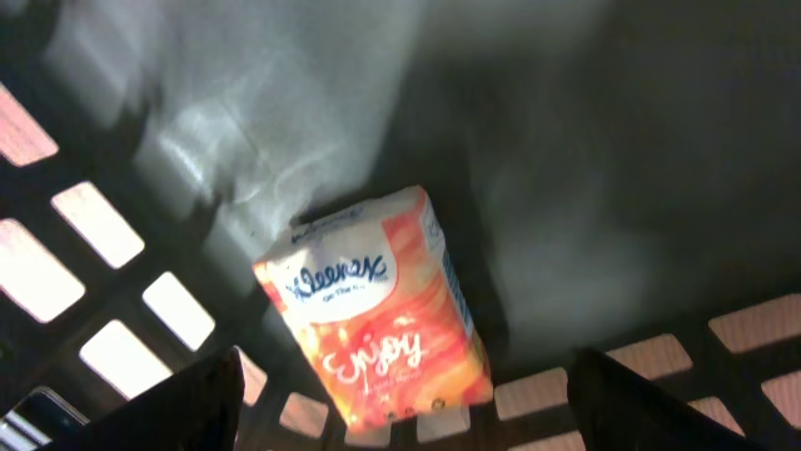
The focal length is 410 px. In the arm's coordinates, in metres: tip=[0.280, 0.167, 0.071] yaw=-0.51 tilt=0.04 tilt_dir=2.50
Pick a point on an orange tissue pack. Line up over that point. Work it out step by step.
Orange tissue pack: at (357, 277)
Where the gripper would land: (402, 308)
Offset right in the image: about -0.013 m
Offset up in the image: about 0.010 m
Image right, in the arm's axes = (cos(yaw), sin(yaw)) = (cos(-0.51), sin(-0.51)) = (0.873, -0.488)
Image up, in the arm's axes = (-sin(yaw), cos(yaw)) = (0.488, 0.873)
Move = offset right * image right + offset up * image up = -0.013 * (0.873, -0.488) + 0.010 * (0.488, 0.873) = (-0.006, 0.015) m
Target = tip + move = (0.280, 0.167) + (-0.006, 0.015) = (0.274, 0.182) m
Length of the move = sqrt((-0.006)^2 + 0.015^2) = 0.016 m
Lined up to begin with (within 0.02 m)? 0.016 < 0.02, so yes
